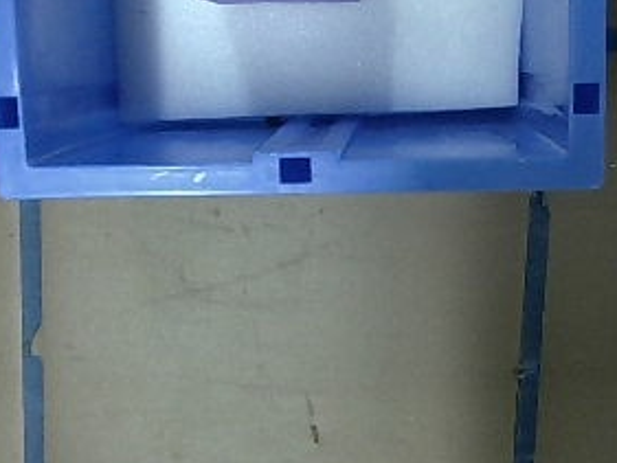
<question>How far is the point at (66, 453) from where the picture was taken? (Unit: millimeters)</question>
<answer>About 513 mm.</answer>
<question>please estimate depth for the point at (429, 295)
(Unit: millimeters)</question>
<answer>About 480 mm.</answer>
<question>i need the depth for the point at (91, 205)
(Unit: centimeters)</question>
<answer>About 48.8 cm.</answer>
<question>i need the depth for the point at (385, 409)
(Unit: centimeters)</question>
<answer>About 49.3 cm.</answer>
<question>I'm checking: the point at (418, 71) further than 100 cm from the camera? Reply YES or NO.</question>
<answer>NO.</answer>
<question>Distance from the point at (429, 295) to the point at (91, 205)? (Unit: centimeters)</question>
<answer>About 16.6 cm.</answer>
